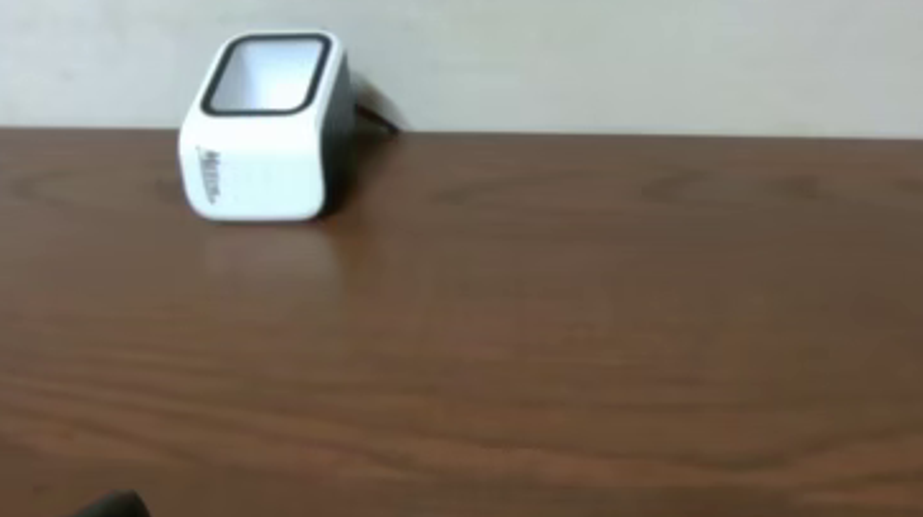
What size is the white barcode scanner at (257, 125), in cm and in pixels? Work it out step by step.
True span ≈ 10.3 cm
Opposite edges: (183, 125), (353, 125)
Span in pixels = 353 - 183 = 170 px
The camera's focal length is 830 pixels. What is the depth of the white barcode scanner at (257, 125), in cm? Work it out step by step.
Distance from the camera = focal length * true span / span in pixels = 830 * 10.3 / 170 = 50.3 cm
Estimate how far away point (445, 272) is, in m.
0.457
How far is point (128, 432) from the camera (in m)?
0.355
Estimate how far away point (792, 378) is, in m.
0.370
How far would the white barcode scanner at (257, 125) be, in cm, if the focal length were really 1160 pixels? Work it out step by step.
Distance from the camera = focal length * true span / span in pixels = 1160 * 10.3 / 170 = 70.3 cm
